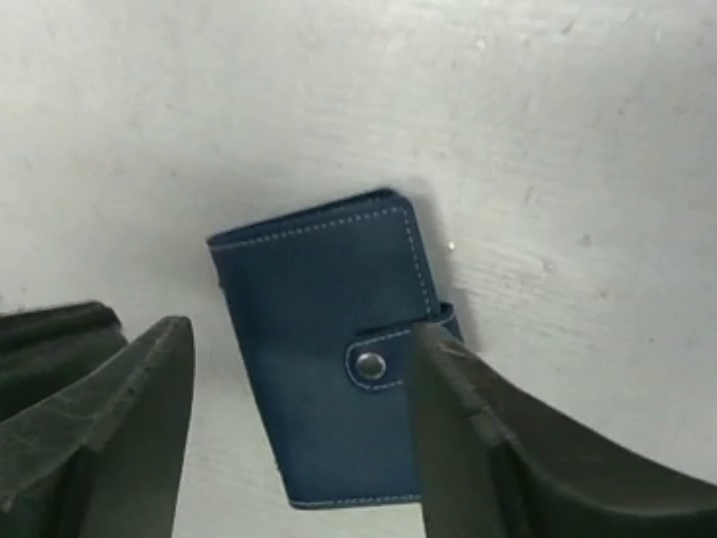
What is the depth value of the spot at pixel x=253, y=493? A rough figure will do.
It's roughly 31 cm from the lens.
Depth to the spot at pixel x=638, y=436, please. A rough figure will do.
Close to 26 cm.
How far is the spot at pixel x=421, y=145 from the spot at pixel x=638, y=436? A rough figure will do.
About 12 cm.
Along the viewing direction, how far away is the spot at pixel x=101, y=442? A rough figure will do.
9 cm, roughly.
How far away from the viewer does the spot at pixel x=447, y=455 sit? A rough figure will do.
The camera is 11 cm from the spot at pixel x=447, y=455.
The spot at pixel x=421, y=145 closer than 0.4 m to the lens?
Yes.
